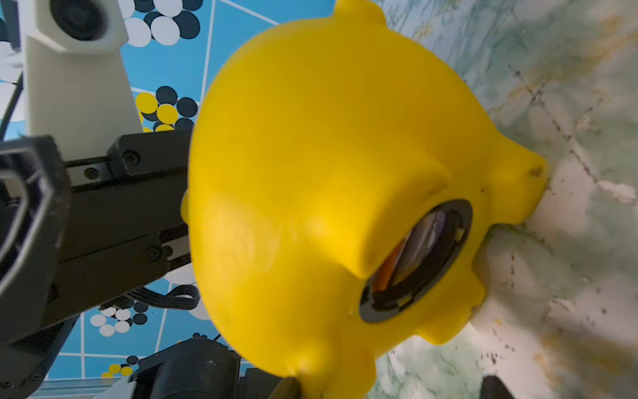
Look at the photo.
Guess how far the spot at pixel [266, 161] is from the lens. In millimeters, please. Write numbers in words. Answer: eighty-six millimetres
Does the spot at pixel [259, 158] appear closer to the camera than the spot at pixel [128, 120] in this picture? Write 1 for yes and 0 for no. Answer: 1
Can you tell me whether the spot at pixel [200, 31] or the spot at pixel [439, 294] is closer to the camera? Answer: the spot at pixel [439, 294]
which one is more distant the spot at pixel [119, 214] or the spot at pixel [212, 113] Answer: the spot at pixel [119, 214]
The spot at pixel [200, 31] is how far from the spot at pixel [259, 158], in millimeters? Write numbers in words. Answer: five hundred forty-six millimetres
